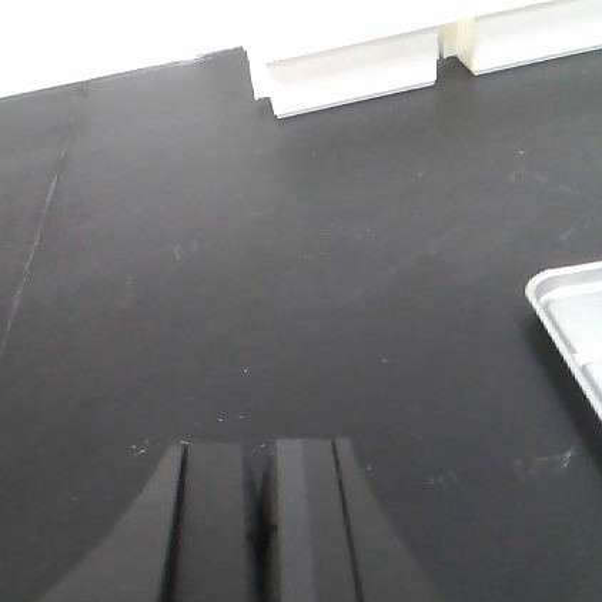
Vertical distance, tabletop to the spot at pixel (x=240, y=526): 14.6 cm
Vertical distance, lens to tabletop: 22.2 cm
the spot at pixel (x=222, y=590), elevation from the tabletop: 14.9 cm
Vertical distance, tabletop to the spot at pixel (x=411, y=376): 0.0 cm
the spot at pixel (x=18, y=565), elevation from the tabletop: 0.0 cm
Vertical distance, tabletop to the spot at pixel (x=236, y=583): 14.8 cm
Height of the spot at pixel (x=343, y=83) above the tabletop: 1.9 cm
